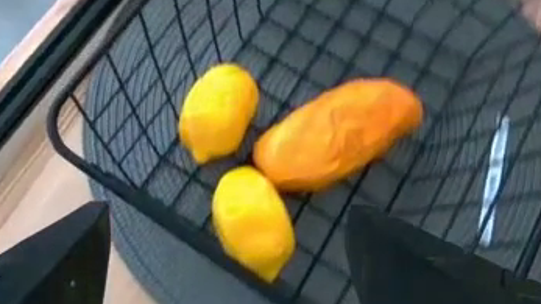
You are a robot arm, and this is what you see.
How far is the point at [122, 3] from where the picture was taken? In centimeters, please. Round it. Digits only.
39

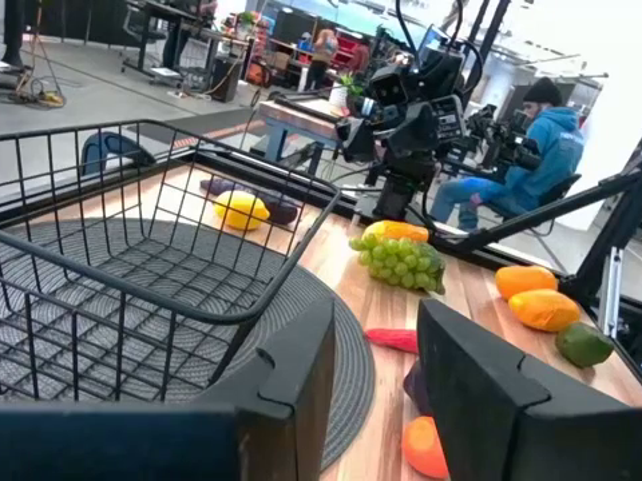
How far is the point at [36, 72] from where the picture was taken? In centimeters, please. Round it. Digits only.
409

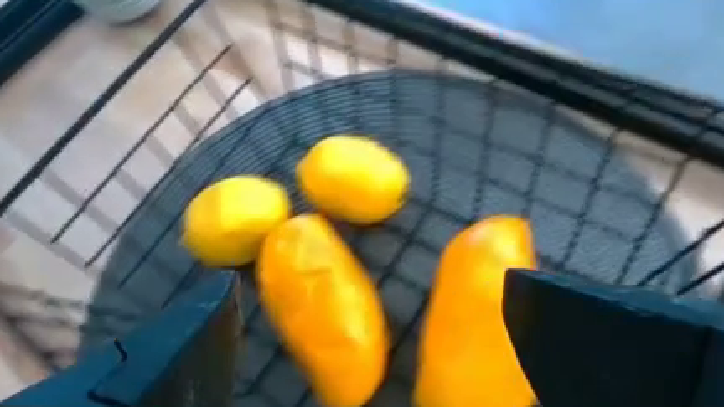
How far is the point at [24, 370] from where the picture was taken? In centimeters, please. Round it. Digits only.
34

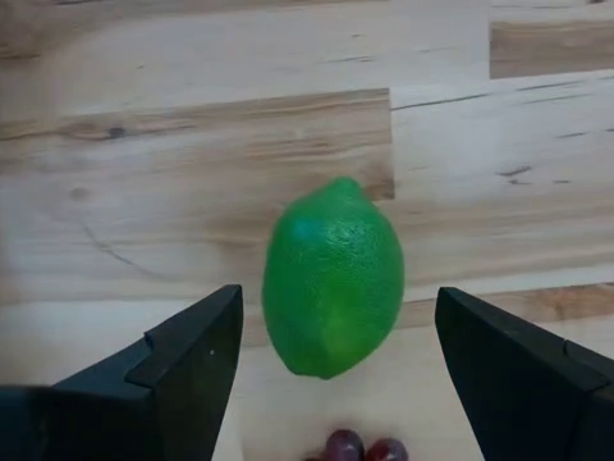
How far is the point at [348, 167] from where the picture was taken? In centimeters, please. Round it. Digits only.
17

